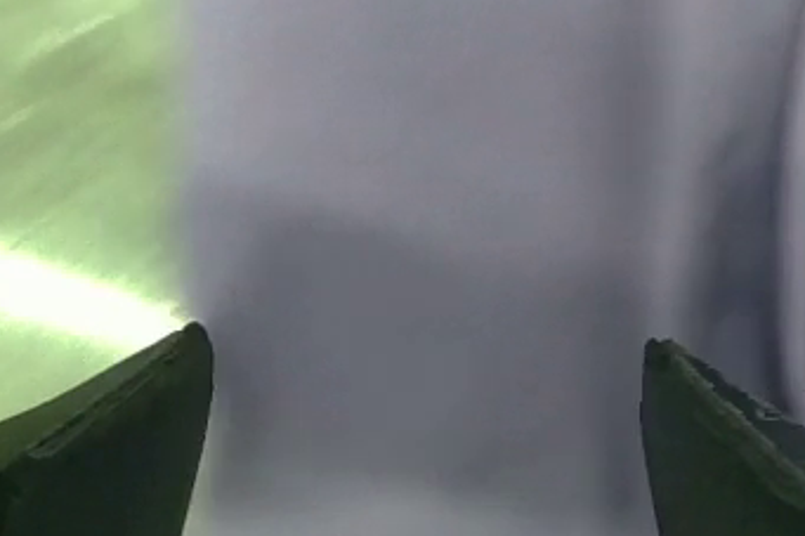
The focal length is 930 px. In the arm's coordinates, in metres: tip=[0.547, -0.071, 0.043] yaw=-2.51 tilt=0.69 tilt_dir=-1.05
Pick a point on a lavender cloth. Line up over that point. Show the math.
Lavender cloth: at (754, 17)
Spot straight below the gripper: (417, 313)
Offset right in the picture: about 0.060 m
Offset up in the picture: about 0.055 m
Picture right, in the arm's axes = (cos(yaw), sin(yaw)) = (cos(-2.51), sin(-2.51)) = (-0.807, -0.590)
Picture up, in the arm's axes = (-sin(yaw), cos(yaw)) = (0.590, -0.807)
Move = offset right * picture right + offset up * picture up = 0.060 * (-0.807, -0.590) + 0.055 * (0.590, -0.807) = (-0.016, -0.080) m
Target = tip + move = (0.547, -0.071) + (-0.016, -0.080) = (0.531, -0.151) m
Length of the move = sqrt((-0.016)^2 + (-0.080)^2) = 0.082 m
Lined up to begin with (within 0.02 m)? 0.082 >= 0.02, so no
